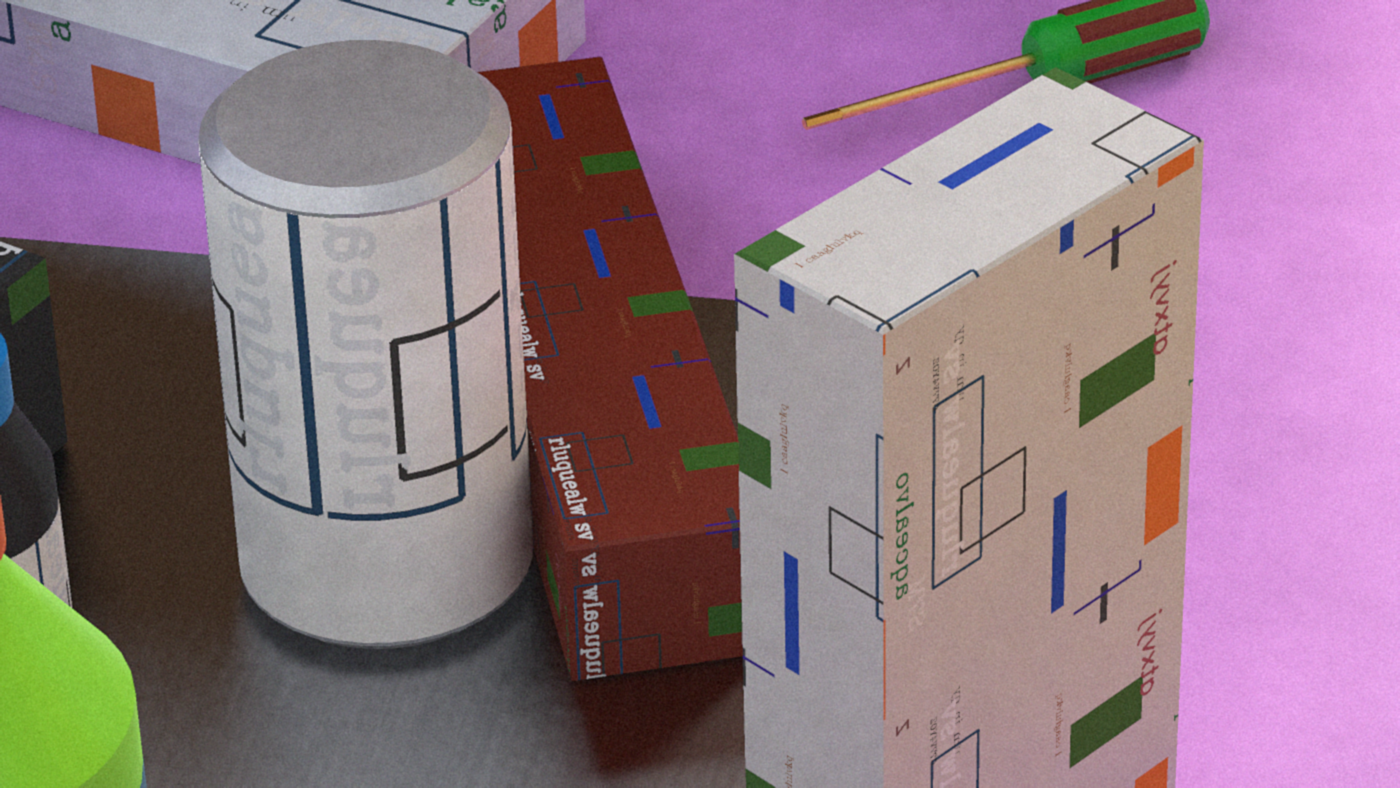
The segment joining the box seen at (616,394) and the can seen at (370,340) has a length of 84 mm.
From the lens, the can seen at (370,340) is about 1038 mm away.
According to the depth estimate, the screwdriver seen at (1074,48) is 1261 mm from the camera.
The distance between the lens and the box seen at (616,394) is 1104 mm.
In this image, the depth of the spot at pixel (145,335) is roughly 1192 mm.
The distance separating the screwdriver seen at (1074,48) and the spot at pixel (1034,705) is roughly 326 mm.
